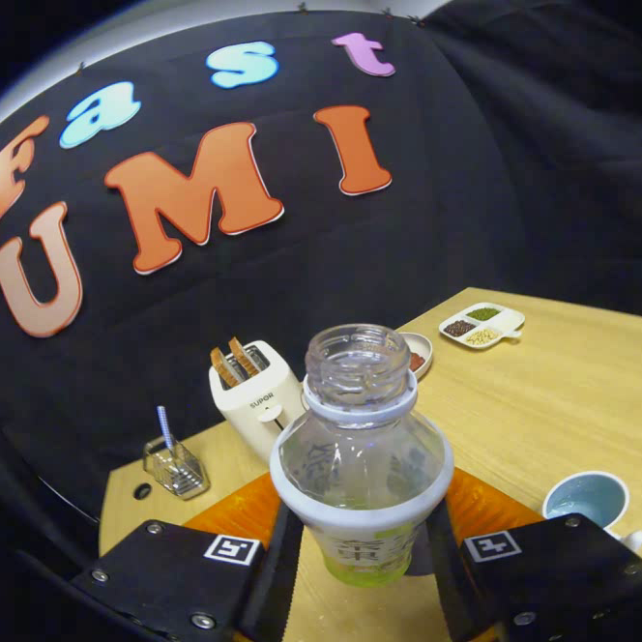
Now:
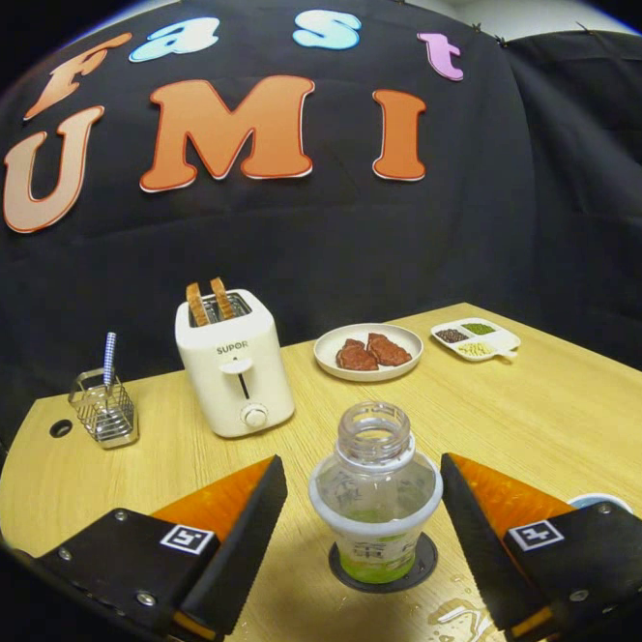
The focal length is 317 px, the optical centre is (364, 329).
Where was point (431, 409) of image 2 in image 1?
[447, 406]
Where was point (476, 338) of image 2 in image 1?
[482, 325]
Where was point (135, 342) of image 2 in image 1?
[182, 409]
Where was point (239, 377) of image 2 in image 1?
[275, 422]
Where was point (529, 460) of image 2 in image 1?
[543, 438]
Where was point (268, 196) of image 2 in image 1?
[254, 245]
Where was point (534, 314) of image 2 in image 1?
[536, 282]
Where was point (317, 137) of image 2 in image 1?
[277, 176]
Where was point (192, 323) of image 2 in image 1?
[224, 385]
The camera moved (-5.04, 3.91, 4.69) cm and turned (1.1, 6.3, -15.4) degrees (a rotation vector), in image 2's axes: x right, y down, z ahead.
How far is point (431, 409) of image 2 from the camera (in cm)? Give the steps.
In image 1: (447, 406)
Lens distortion: too large to triangulate
Depth by eye: about 39.7 cm
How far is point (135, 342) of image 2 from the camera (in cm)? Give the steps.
In image 1: (182, 409)
Lens distortion: too large to triangulate
Depth by eye: about 47.1 cm
